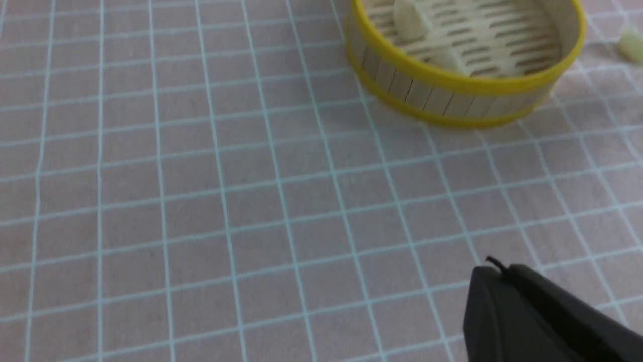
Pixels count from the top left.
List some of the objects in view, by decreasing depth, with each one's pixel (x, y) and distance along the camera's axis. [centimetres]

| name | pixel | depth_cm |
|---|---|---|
| round yellow basket | [514, 53] | 43.6 |
| white object | [410, 23] | 42.9 |
| white object | [447, 60] | 40.3 |

